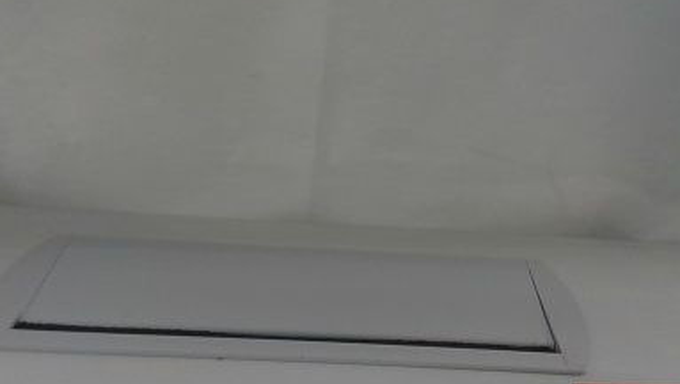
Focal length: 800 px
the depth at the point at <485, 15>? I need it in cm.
48.2 centimeters.
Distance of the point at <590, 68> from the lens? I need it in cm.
49.4 centimeters.
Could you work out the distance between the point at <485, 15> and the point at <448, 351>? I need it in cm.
20.4 centimeters.
